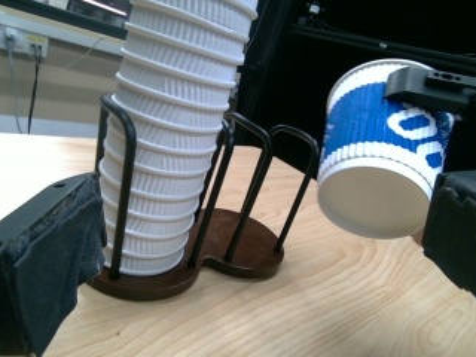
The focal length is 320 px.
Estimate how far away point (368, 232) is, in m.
0.185
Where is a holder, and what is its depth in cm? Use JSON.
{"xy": [234, 246], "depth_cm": 28.8}
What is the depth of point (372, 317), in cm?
29.8
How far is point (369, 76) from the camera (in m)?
0.198
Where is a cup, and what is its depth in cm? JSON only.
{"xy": [387, 137], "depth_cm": 16.2}
